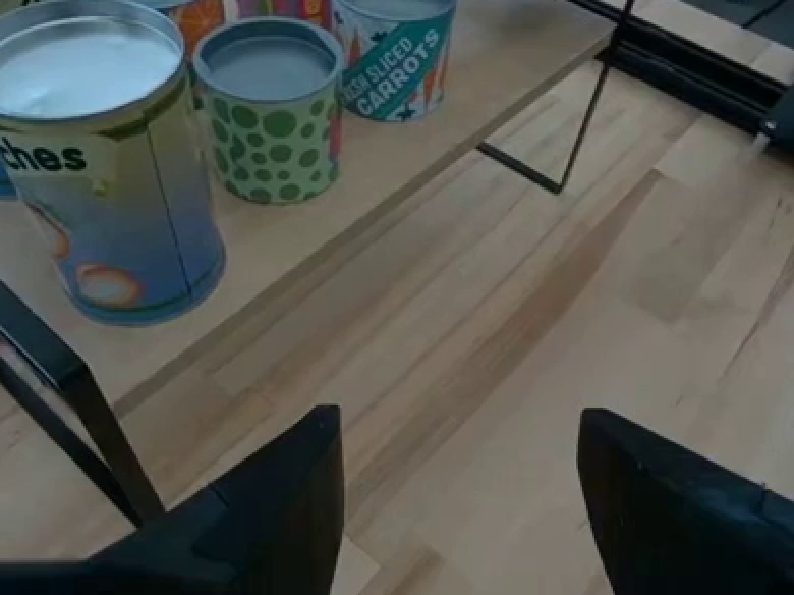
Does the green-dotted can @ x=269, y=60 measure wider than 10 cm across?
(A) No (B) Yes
A
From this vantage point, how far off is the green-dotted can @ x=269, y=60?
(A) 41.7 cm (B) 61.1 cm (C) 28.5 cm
C
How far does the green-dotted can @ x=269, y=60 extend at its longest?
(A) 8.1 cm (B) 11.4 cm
A
